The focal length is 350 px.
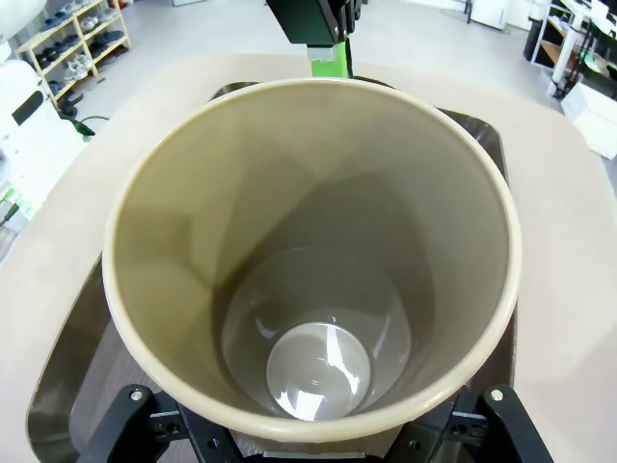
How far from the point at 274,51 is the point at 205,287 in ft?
7.919

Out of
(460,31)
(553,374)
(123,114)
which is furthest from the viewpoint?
(460,31)

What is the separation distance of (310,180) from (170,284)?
0.193 feet

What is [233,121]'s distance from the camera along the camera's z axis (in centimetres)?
9.8

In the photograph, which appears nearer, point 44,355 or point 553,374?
point 553,374

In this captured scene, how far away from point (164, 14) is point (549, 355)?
399.6 centimetres

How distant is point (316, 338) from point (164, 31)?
3.369 m

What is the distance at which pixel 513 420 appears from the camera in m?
0.074

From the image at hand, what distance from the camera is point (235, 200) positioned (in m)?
0.117

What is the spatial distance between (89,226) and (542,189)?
432 mm

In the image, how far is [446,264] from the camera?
106mm

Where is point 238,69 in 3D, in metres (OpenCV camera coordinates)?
(-0.095, -0.229, 0.419)

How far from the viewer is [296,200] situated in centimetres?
12.9

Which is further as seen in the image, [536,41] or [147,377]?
[536,41]

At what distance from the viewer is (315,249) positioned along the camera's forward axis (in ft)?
0.497

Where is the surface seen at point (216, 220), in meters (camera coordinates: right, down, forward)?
(-0.032, -0.008, 0.117)

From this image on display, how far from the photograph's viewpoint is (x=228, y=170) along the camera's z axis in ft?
0.355

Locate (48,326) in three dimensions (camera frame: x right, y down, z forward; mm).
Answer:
(-215, 68, 225)

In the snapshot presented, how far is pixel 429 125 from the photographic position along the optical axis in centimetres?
9.1

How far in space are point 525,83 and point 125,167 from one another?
8.316 ft

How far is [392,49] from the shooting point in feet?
6.895

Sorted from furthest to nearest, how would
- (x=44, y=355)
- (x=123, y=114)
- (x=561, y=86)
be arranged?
(x=561, y=86) → (x=123, y=114) → (x=44, y=355)

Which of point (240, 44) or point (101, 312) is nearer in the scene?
point (101, 312)
